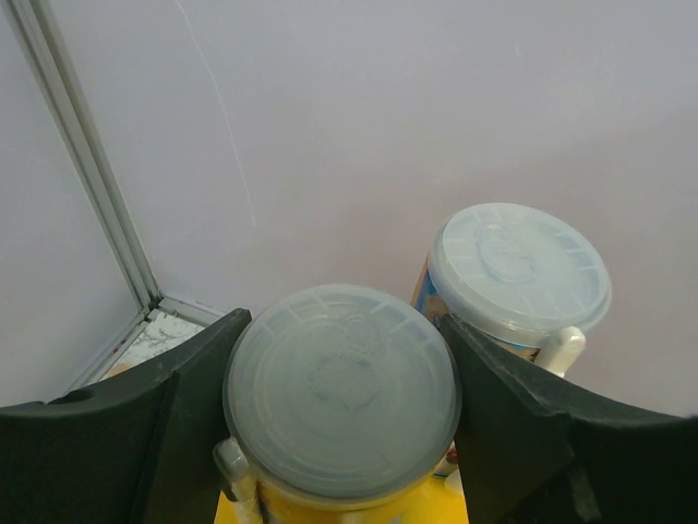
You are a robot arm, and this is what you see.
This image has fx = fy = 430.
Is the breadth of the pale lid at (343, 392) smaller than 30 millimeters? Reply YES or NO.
NO

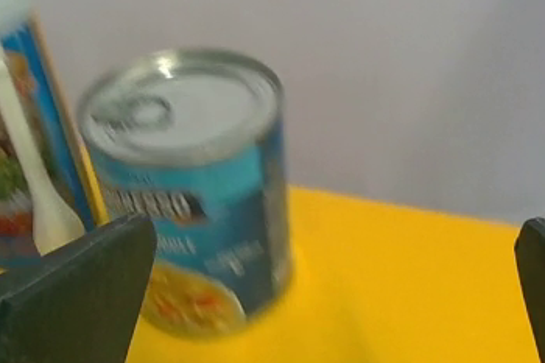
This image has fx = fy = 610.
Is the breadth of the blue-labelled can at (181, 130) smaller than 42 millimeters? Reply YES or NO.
NO

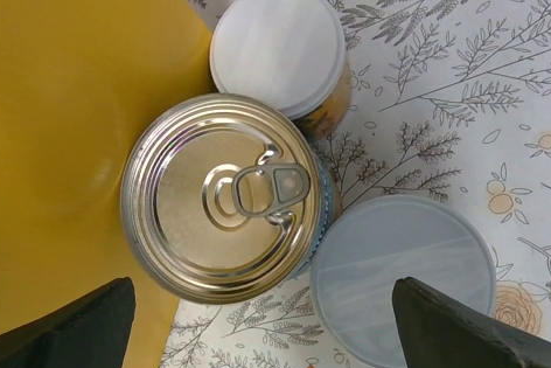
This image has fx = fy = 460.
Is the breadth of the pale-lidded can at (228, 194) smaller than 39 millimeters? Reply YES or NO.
NO

